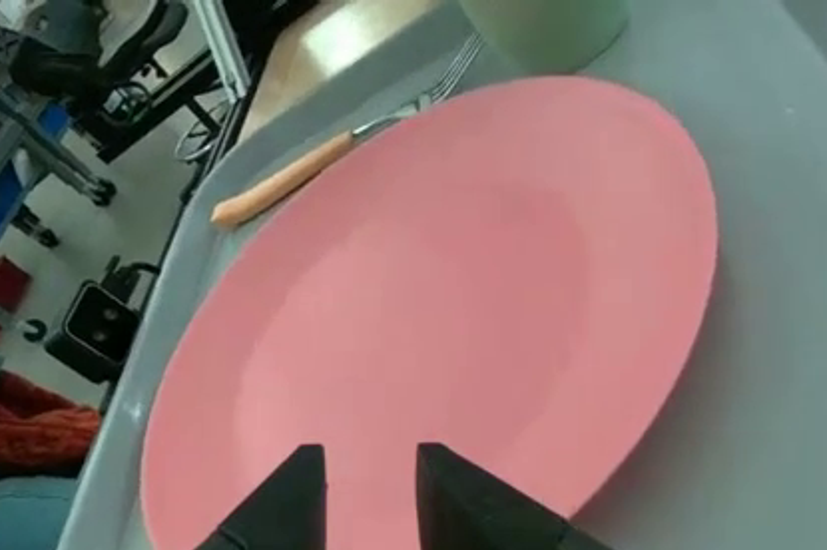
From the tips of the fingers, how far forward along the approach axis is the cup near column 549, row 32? Estimated 8.6 in.
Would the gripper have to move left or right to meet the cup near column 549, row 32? Looks like right.
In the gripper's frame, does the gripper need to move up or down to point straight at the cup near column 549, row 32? You'd move up.
